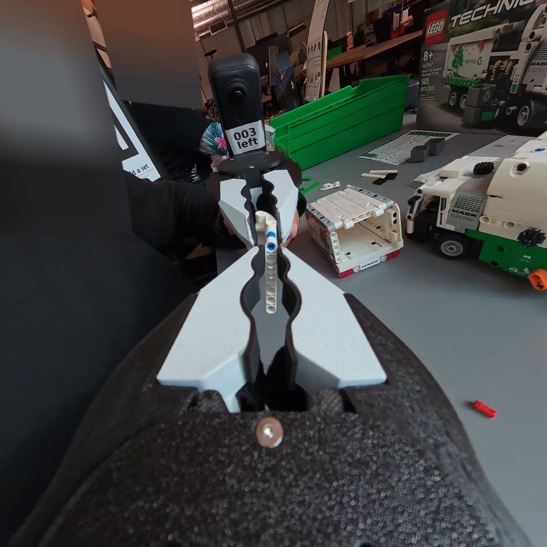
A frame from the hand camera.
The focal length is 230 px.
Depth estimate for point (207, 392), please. 60 mm.
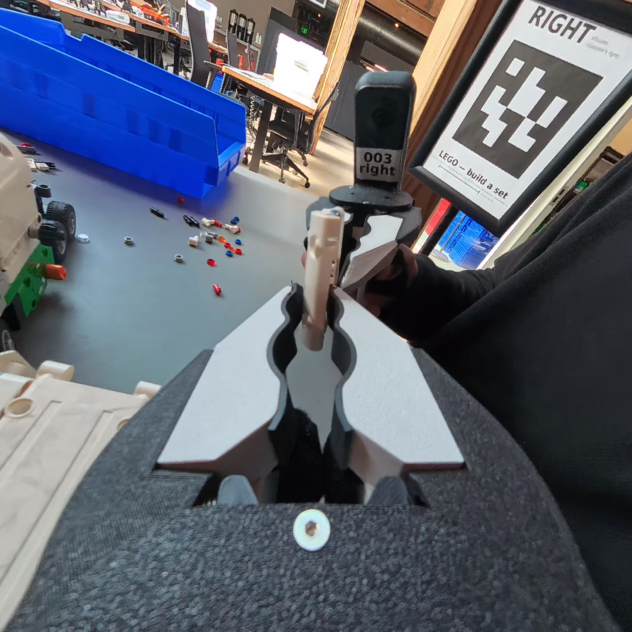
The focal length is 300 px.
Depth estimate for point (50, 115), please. 354 mm.
